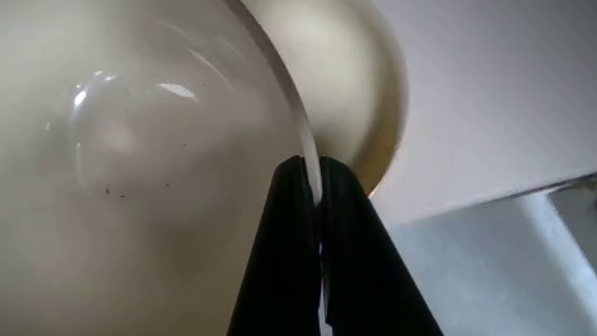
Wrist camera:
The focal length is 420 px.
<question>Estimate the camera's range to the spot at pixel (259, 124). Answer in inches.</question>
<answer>6.0 inches</answer>
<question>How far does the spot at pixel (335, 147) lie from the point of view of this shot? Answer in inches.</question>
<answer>9.6 inches</answer>
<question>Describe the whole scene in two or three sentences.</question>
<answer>A black two-fingered gripper is closed around the rim of a pale, glossy bowl that has a few dark specks inside. Another round, cream-coloured dish is partly hidden behind it on a light surface. Past the edge of that surface, a grey area can be seen at the lower right.</answer>
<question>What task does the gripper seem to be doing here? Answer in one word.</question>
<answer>Grasping</answer>
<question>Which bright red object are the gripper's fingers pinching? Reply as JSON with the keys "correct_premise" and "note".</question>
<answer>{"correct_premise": false, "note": "The object being pinched is not bright red; it is a pale, off-white bowl."}</answer>
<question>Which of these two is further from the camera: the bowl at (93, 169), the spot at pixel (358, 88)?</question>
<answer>the spot at pixel (358, 88)</answer>
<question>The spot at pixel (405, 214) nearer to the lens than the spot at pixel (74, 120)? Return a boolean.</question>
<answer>false</answer>
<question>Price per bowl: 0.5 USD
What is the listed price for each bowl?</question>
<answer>0.5 USD per bowl</answer>
